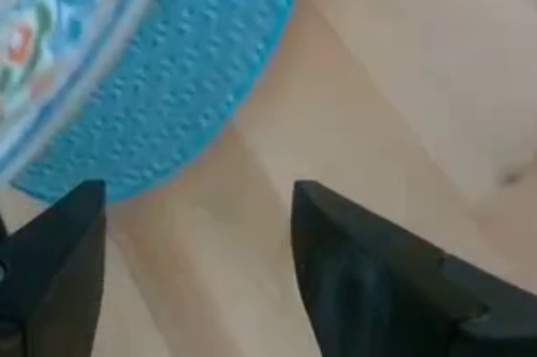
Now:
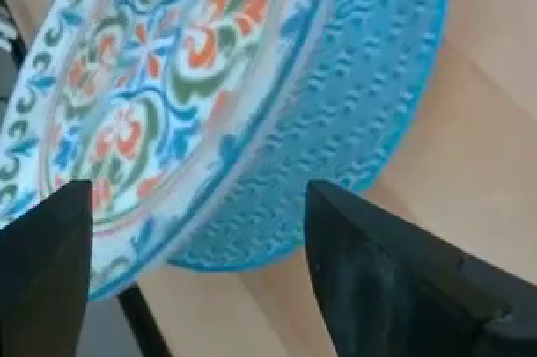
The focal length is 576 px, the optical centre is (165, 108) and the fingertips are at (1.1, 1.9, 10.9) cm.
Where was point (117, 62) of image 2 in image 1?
out of view
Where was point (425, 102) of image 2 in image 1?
[278, 54]
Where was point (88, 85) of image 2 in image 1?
out of view
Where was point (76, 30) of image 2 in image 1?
out of view
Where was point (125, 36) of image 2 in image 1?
out of view
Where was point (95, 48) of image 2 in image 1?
out of view
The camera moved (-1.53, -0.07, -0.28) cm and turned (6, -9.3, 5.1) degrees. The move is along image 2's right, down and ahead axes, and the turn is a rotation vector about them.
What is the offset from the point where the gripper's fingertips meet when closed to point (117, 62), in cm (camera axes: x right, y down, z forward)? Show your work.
Same point in image 1: out of view, so can't triangulate
Estimated depth: about 26.1 cm
Right of the camera = (x - centre x) * depth / focal length = (117 - 165) * 26.1 / 576 = -2.2 cm
Down from the camera = (y - centre y) * depth / focal length = (62 - 108) * 26.1 / 576 = -2.1 cm
Offset = (right, down, depth) - fingertips = (-2.2, -2.1, 26.1) - (1.1, 1.9, 10.9) = (-3.3, -4.0, 15.2) cm
Between the fingers? no
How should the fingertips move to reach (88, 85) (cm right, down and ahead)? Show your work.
Same point in image 1: out of view, so can't triangulate
Estimated depth: about 27.2 cm
Right of the camera = (x - centre x) * depth / focal length = (88 - 165) * 27.2 / 576 = -3.6 cm
Down from the camera = (y - centre y) * depth / focal length = (85 - 108) * 27.2 / 576 = -1.1 cm
Offset = (right, down, depth) - fingertips = (-3.6, -1.1, 27.2) - (1.1, 1.9, 10.9) = (-4.7, -3.0, 16.3) cm
Between the fingers? no
